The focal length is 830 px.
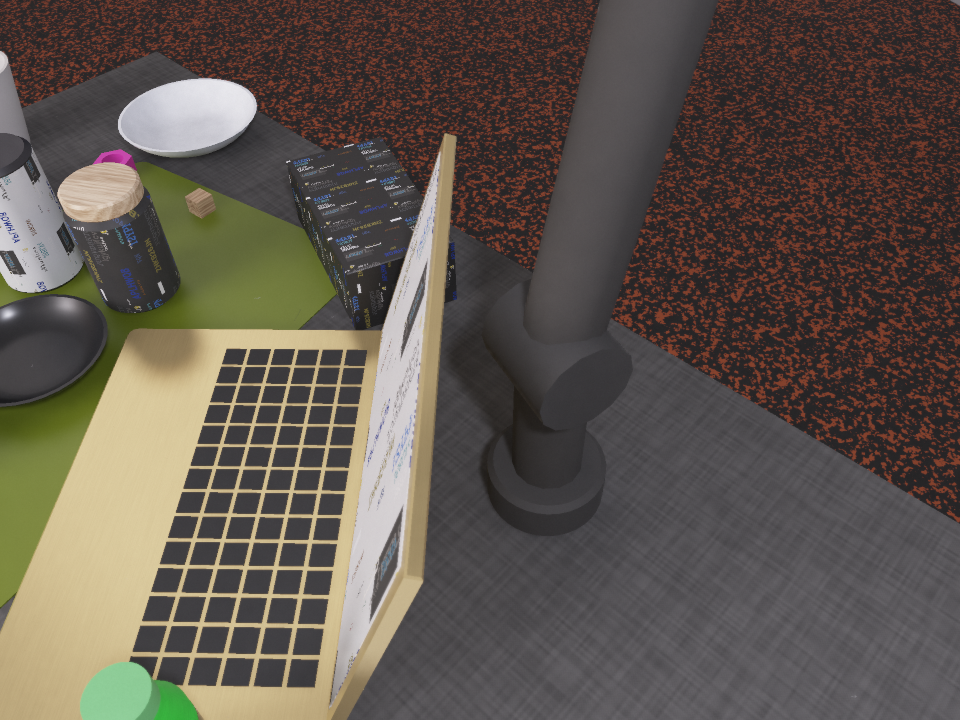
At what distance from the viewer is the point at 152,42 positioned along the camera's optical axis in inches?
110.40

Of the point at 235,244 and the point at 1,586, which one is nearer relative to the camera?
the point at 1,586

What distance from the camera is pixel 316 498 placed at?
0.561m

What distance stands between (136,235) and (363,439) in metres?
0.245

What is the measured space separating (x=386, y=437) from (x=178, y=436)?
0.672ft

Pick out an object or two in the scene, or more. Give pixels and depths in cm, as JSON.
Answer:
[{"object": "block", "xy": [200, 203], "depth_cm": 77.6}]

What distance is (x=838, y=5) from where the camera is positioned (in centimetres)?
292.5

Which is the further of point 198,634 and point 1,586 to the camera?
point 1,586

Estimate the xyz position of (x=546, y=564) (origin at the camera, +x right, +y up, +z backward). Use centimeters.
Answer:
(4.3, -13.3, -54.0)

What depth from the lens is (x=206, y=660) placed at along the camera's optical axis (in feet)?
1.593

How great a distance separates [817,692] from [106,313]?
0.602 metres

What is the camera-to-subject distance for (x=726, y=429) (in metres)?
0.612

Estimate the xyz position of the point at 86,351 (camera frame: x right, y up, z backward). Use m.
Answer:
(-0.314, 0.007, -0.664)

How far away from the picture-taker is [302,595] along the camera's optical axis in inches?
20.21

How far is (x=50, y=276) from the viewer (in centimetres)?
70.7

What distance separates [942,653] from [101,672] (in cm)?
46.5

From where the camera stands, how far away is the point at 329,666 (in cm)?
48.3

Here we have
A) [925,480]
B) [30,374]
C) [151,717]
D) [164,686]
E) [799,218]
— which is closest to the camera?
[151,717]
